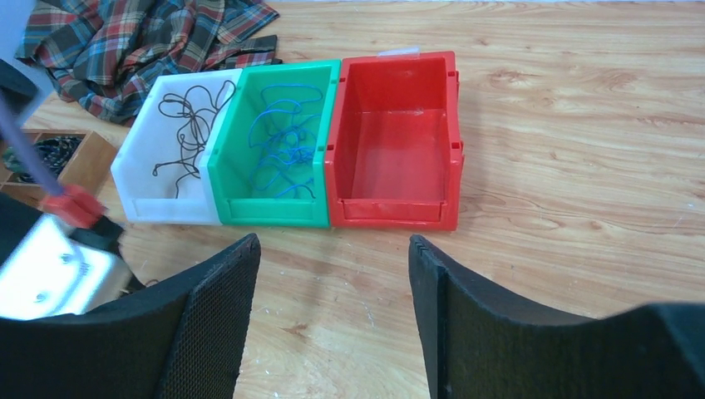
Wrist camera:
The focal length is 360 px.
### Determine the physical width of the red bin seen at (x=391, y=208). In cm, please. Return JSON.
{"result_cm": 12.0}

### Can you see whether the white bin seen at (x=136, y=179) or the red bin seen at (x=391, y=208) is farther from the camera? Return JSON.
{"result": "white bin"}

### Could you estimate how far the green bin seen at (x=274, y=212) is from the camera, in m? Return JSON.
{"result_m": 0.360}

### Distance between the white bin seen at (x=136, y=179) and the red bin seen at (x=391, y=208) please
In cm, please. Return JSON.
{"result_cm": 29.3}

